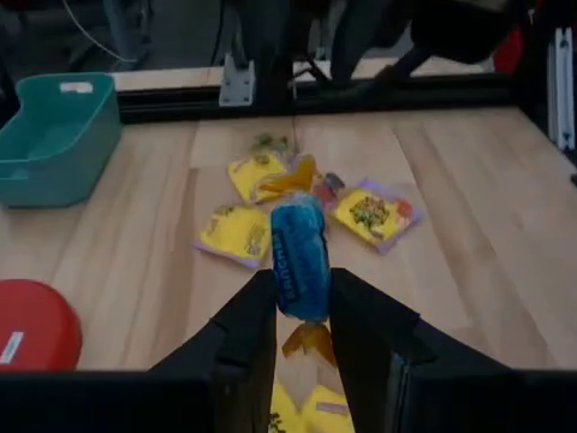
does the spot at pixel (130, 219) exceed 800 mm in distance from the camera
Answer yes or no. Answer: no
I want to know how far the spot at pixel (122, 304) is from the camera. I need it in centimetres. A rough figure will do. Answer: 35 cm
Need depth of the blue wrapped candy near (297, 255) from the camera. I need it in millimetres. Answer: 100 mm
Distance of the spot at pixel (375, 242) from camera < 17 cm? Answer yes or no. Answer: no
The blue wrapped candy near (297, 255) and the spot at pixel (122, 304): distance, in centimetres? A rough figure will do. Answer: 30 cm
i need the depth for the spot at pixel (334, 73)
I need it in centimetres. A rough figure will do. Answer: 13 cm
